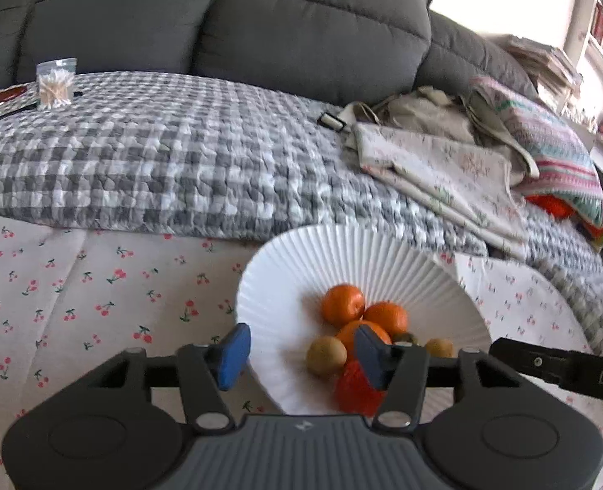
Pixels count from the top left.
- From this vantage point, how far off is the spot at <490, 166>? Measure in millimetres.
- I'd say 469 mm.
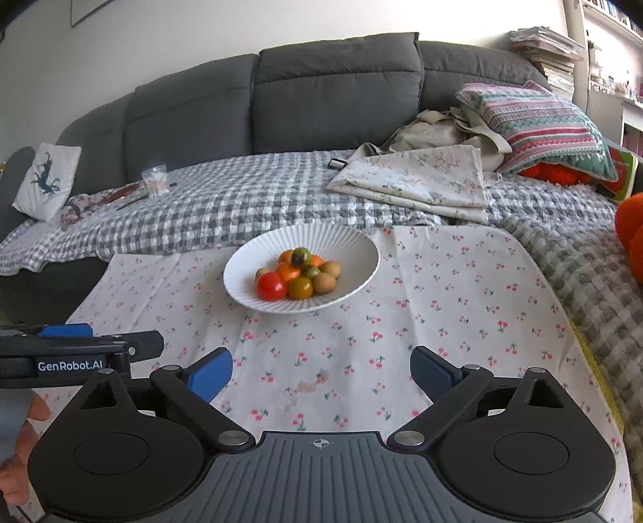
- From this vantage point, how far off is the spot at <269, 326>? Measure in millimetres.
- I'd say 363 mm.
